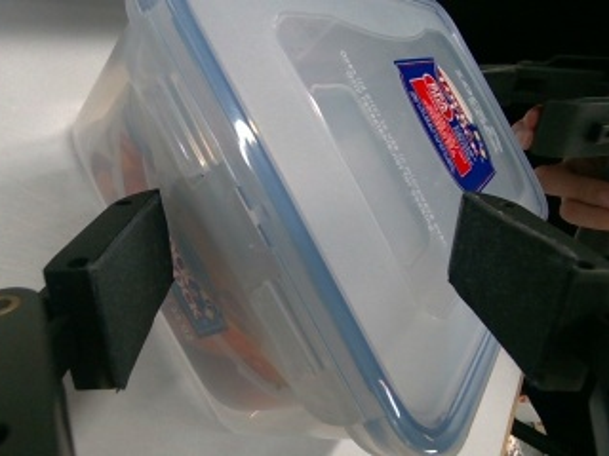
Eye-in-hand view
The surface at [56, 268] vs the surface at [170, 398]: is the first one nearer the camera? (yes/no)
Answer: Yes
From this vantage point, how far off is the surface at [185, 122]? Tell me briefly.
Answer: Estimated at 82 mm.
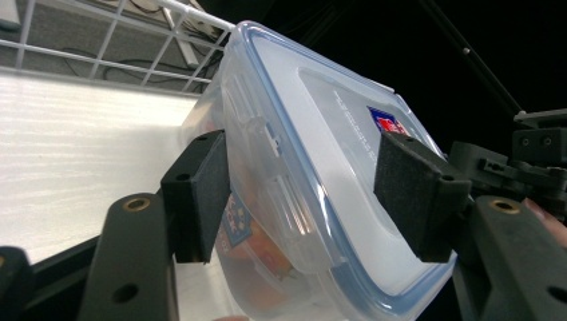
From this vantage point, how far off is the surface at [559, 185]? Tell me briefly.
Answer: Estimated at 203 mm.
